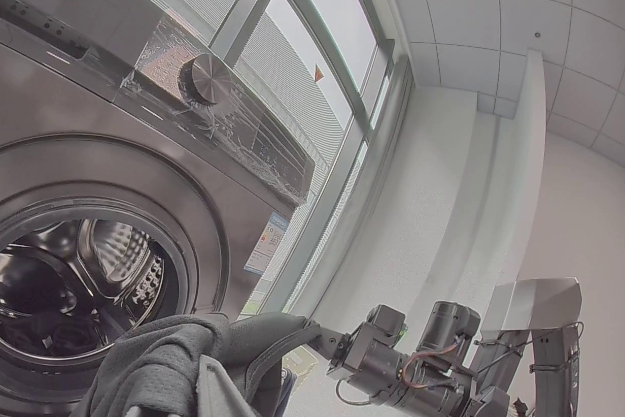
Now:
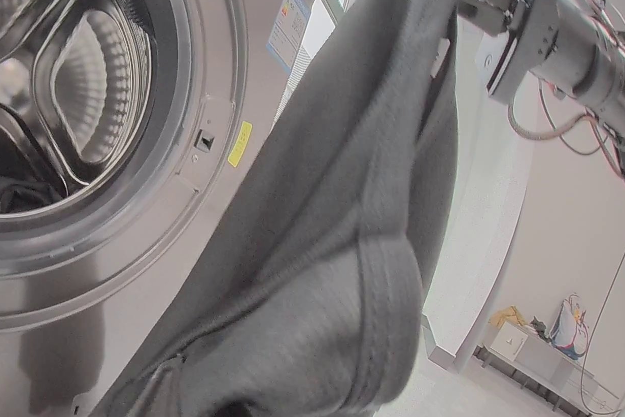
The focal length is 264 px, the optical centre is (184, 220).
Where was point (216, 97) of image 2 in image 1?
[201, 306]
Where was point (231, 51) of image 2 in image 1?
[215, 279]
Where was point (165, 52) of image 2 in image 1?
[171, 287]
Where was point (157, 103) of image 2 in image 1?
[163, 309]
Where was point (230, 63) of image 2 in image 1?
[214, 285]
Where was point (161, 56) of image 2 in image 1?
[168, 286]
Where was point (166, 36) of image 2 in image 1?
[172, 280]
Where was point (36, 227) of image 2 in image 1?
[83, 369]
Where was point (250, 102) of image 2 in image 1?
[226, 304]
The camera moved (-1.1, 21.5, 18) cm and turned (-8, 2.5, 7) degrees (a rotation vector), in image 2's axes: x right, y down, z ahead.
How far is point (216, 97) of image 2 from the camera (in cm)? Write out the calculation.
Match in image 1: (201, 306)
Lens distortion: too large to triangulate
Depth by eye ≈ 27.1 cm
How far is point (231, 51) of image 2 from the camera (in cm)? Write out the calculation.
Match in image 1: (215, 279)
Lens distortion: too large to triangulate
Depth by eye ≈ 25.5 cm
